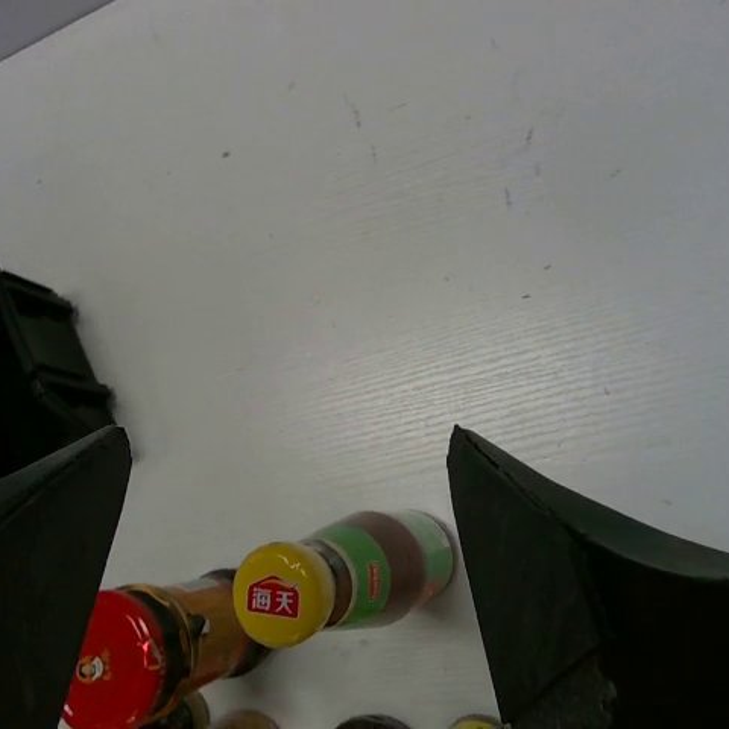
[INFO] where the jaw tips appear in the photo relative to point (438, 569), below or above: above
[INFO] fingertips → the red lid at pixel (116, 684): 0.19 meters
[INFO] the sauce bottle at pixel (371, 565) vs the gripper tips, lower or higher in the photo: lower
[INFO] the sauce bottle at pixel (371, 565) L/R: right
